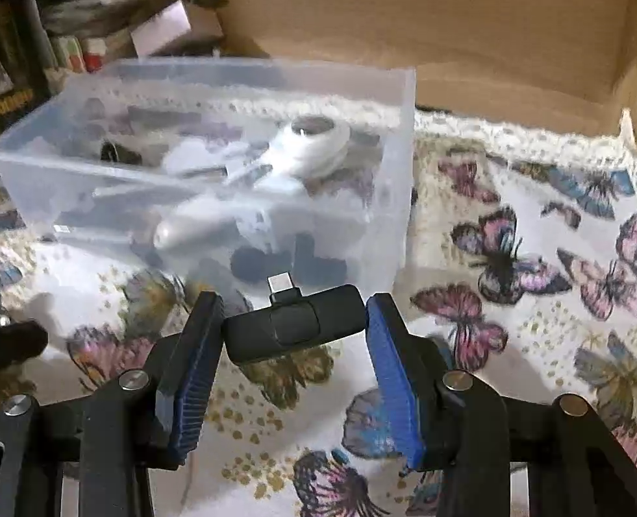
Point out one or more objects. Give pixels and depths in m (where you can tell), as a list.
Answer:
- clear plastic box (212, 167)
- small black USB-C adapter (293, 318): 0.120 m

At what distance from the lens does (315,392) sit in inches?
6.85

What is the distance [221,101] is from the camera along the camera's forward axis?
0.336 metres

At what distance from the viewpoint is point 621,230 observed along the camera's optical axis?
0.242 m

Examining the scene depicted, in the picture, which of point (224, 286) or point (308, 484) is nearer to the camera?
point (308, 484)

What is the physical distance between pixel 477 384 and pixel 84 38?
1.415ft

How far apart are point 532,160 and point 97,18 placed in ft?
1.396

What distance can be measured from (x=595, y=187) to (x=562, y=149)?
0.049 m

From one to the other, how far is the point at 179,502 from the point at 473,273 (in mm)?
190

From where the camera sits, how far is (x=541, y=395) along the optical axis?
16.4 centimetres

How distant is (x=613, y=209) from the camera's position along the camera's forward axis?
0.842 feet

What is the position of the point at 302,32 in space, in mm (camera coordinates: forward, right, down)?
(370, -14, -233)

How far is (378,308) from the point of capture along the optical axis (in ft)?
0.369

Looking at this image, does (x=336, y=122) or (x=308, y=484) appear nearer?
(x=308, y=484)

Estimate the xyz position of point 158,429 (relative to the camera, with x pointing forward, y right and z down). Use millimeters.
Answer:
(70, -31, 35)

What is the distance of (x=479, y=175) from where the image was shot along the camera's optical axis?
28.7cm

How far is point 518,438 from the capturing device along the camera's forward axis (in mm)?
69

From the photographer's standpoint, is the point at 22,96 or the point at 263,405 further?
the point at 22,96
